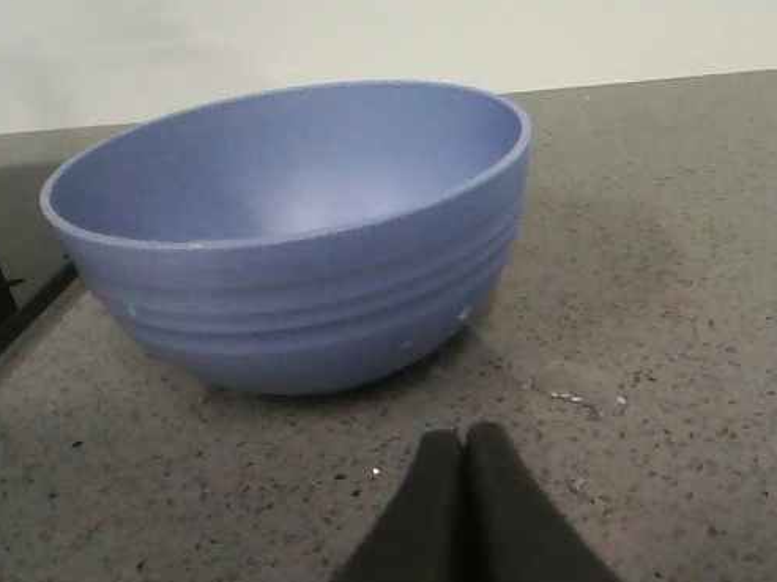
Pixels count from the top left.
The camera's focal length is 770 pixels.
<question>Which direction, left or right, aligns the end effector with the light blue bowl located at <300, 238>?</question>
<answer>Left.</answer>
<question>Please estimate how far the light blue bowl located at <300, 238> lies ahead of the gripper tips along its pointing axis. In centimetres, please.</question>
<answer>8.2 cm.</answer>
